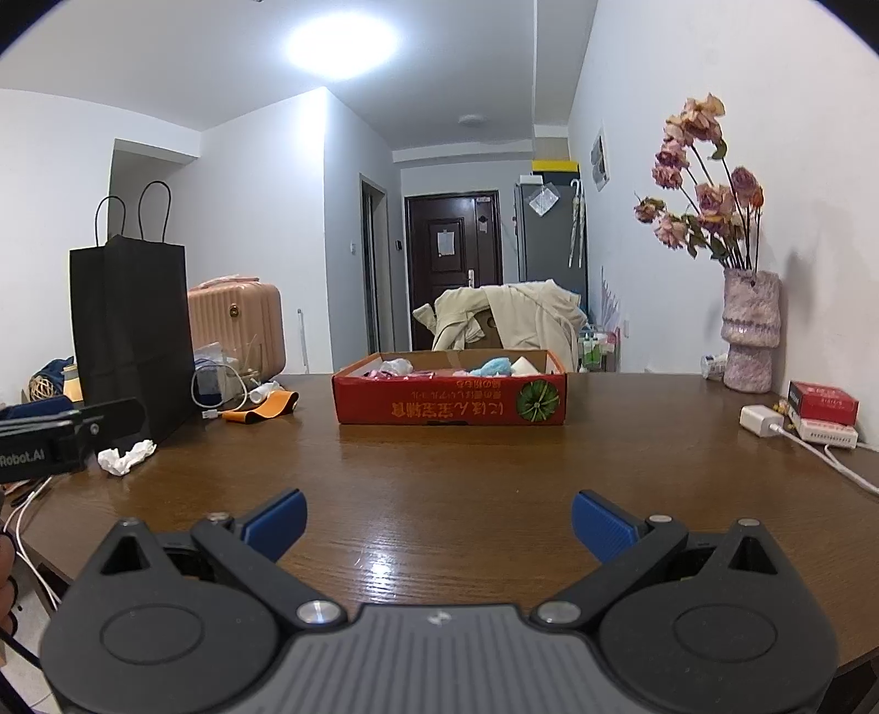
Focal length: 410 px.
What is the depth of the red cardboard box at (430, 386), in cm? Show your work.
True size ≈ 31.9 cm
Edge pixels: (333, 386), (566, 387)
Size in the image = √((566 - 333)² + (387 - 386)²) = 233 px
Depth = focal length × true size / size in the image = 410 × 31.9 / 233 = 56.1 cm
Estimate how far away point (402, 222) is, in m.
4.74
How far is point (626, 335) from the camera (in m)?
1.92
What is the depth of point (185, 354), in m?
0.65
